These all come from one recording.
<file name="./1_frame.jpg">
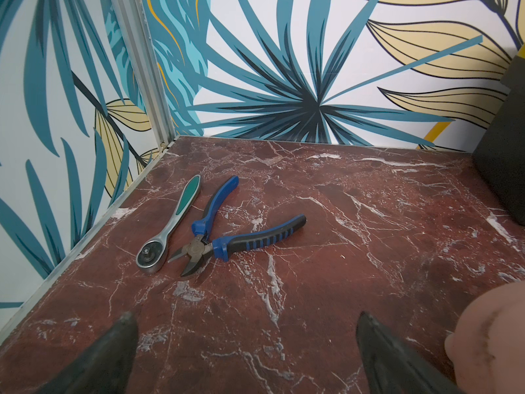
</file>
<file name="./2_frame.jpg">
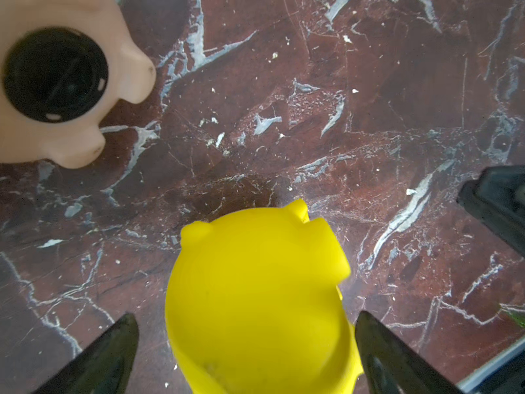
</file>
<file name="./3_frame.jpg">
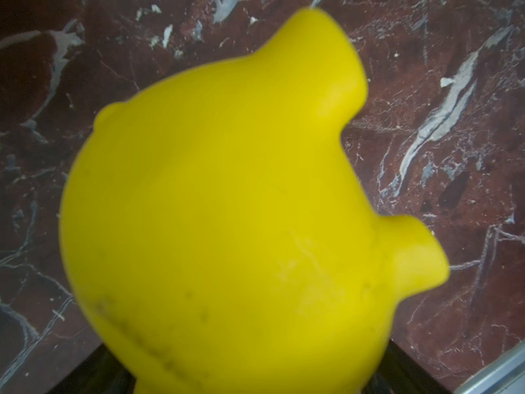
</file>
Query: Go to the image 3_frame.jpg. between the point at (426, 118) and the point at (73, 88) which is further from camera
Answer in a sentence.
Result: Measured from the camera, the farther of the point at (426, 118) and the point at (73, 88) is the point at (426, 118).
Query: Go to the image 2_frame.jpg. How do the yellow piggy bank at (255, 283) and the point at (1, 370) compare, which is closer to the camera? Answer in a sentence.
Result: Checking the yellow piggy bank at (255, 283) against the point at (1, 370), the one with less depth is the yellow piggy bank at (255, 283).
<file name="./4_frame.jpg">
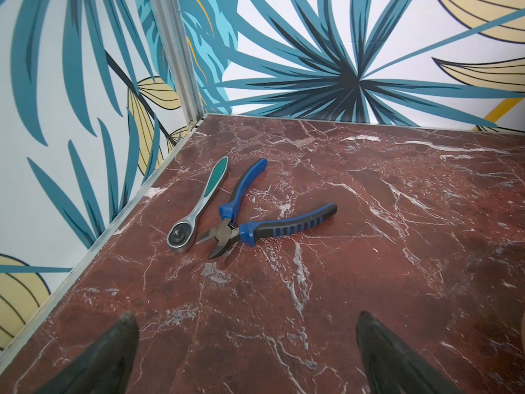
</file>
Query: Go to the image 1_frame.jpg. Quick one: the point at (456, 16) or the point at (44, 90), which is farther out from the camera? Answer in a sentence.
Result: Of the point at (44, 90) and the point at (456, 16), the more remote from the camera is the point at (456, 16).
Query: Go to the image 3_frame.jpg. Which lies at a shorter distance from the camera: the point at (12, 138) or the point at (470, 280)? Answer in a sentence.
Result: Looking at the point at (12, 138) and the point at (470, 280), what sits nearer the lens is the point at (12, 138).
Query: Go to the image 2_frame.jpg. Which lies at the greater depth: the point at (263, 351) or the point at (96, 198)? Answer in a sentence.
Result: Of the point at (263, 351) and the point at (96, 198), the camera is farther from the point at (96, 198).
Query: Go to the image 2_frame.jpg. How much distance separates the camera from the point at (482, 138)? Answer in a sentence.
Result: The estimated depth of the point at (482, 138) from the camera is 23.3cm.
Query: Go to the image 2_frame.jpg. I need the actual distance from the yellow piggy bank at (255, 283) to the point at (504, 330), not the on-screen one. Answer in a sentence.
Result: The point at (504, 330) lies at a distance from the yellow piggy bank at (255, 283) of about 32.0cm.
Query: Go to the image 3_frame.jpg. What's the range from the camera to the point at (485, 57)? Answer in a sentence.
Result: From the lens, the point at (485, 57) is about 16.1cm away.
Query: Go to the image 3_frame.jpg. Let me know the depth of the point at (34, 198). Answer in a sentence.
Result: From the lens, the point at (34, 198) is about 12.0cm away.
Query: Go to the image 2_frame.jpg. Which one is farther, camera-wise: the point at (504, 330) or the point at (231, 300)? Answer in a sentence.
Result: Between the point at (504, 330) and the point at (231, 300), the one lying at greater depth is the point at (504, 330).
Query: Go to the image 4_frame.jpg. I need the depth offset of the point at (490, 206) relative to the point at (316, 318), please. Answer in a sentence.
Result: With the point at (316, 318) set to zero depth, the point at (490, 206) sits at 6.9cm.
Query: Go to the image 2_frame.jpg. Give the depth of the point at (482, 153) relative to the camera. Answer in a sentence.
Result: From the look of it, the point at (482, 153) is 23.5cm from the camera.
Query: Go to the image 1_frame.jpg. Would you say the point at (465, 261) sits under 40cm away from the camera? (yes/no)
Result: Yes
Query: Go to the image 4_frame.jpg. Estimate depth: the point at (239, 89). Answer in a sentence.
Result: The distance between the camera and the point at (239, 89) comes out to 43.1cm.
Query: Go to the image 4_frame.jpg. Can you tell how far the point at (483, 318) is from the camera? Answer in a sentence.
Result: The camera is separated from the point at (483, 318) by 18.8cm.
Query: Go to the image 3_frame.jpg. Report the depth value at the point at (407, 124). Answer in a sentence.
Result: The image puts the point at (407, 124) at a depth of 15.6cm.
